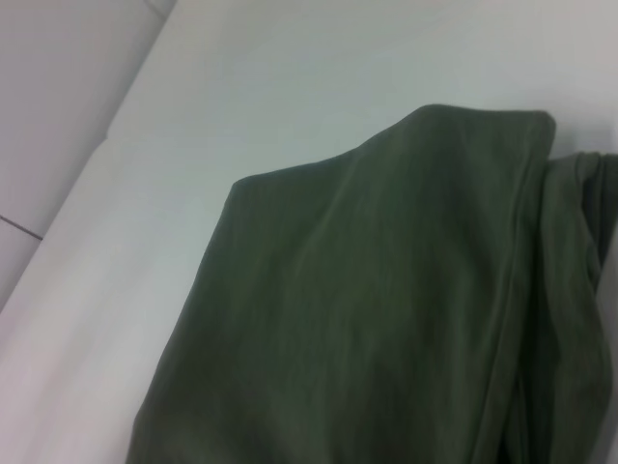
Given 30cm, is point (475, 342) nearer the camera than that? (yes/no)
=> Yes
Is it point (566, 275) or point (14, 307) that's farther from the camera?
=> Point (14, 307)
Of point (76, 245) and point (574, 165), which sits deeper in the scene?
=> Point (76, 245)
